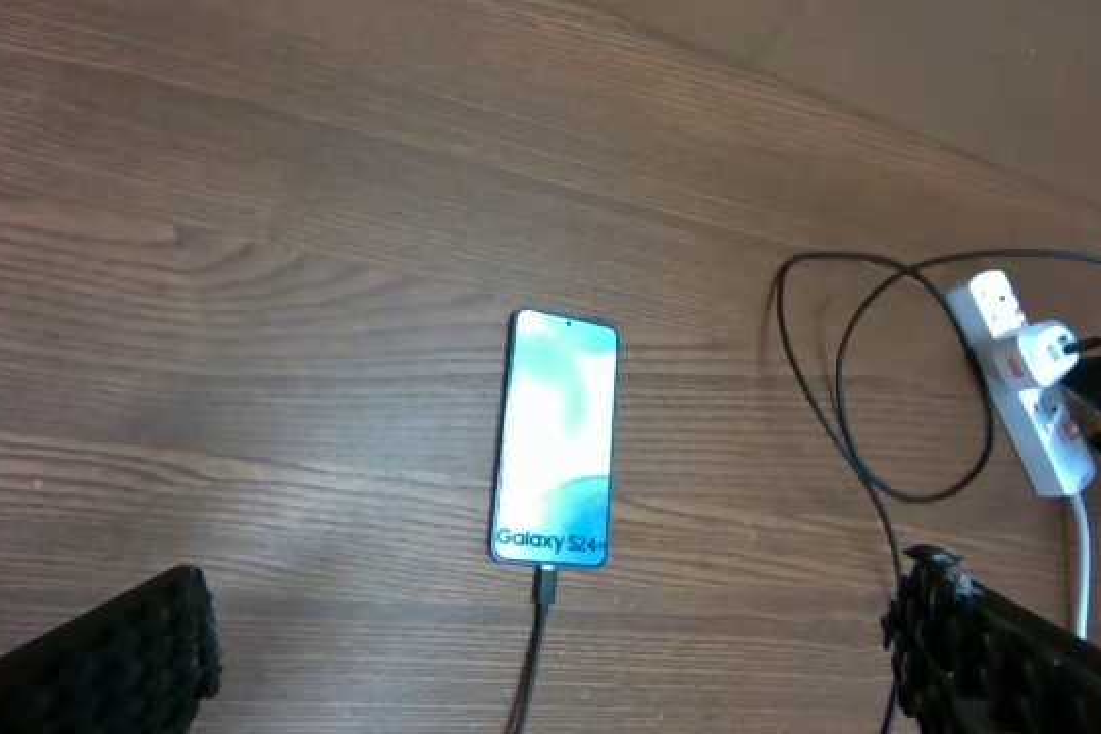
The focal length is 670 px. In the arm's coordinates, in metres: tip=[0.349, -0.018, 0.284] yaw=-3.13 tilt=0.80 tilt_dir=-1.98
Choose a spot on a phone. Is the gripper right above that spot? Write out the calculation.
Phone: at (561, 376)
Spot straight below the gripper: (318, 557)
Error right in the image ≈ 0.139 m
Error up in the image ≈ 0.113 m
Image right, in the arm's axes = (cos(yaw), sin(yaw)) = (cos(-3.13), sin(-3.13)) = (-1.000, -0.012)
Image up, in the arm's axes = (-sin(yaw), cos(yaw)) = (0.012, -1.000)
Move = error right × image right + error up × image up = 0.139 × (-1.000, -0.012) + 0.113 × (0.012, -1.000) = (-0.138, -0.115) m
Goal = tip + move = (0.349, -0.018) + (-0.138, -0.115) = (0.211, -0.133) m
Length of the move = √((-0.138)² + (-0.115)²) = 0.180 m
Lined up (within 0.02 m)? 0.180 ≥ 0.02, so no
